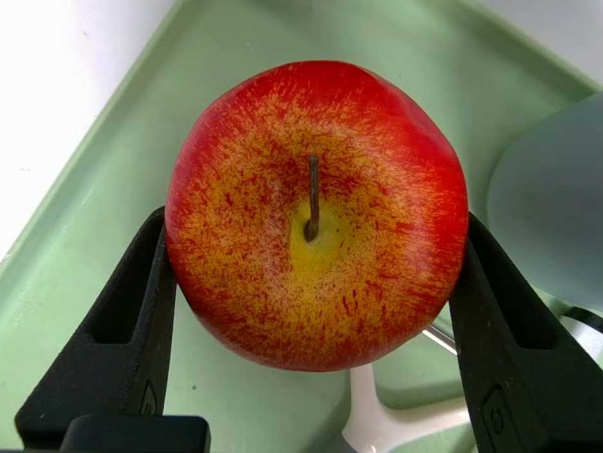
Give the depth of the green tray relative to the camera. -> Depth: 0.159m.
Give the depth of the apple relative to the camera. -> Depth: 0.088m.
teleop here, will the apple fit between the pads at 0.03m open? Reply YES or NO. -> NO
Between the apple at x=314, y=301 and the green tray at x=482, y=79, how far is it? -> roughly 0.125m
